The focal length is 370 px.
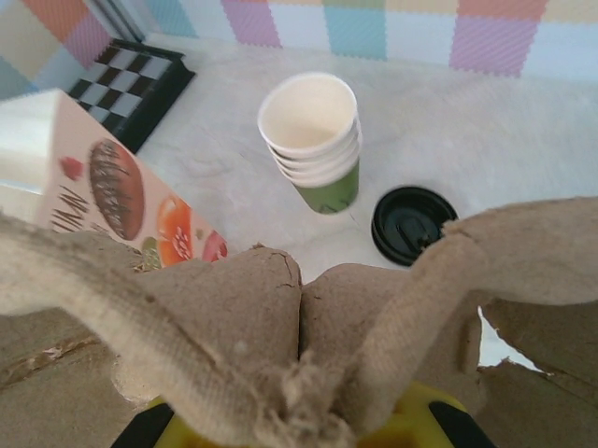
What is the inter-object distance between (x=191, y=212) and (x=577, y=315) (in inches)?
13.70

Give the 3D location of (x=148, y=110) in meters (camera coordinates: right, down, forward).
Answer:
(-0.229, -0.179, 0.570)

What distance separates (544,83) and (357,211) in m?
0.286

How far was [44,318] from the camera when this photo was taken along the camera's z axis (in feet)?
0.278

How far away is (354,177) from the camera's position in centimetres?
38.5

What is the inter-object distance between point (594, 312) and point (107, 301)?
10.2 centimetres

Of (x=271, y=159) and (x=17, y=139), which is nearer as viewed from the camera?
(x=17, y=139)

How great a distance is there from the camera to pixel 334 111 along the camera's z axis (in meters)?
0.358

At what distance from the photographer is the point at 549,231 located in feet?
0.216

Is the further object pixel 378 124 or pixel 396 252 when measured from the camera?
pixel 378 124

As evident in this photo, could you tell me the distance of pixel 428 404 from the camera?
0.201ft

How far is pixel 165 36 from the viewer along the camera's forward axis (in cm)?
69.3

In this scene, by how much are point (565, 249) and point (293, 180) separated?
0.977ft

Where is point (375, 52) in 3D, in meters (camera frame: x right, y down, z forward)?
(0.117, -0.251, 0.531)

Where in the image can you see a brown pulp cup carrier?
(234,317)

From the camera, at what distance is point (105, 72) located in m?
0.620

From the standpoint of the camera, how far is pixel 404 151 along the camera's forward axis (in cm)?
46.2

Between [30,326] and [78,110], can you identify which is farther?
[78,110]
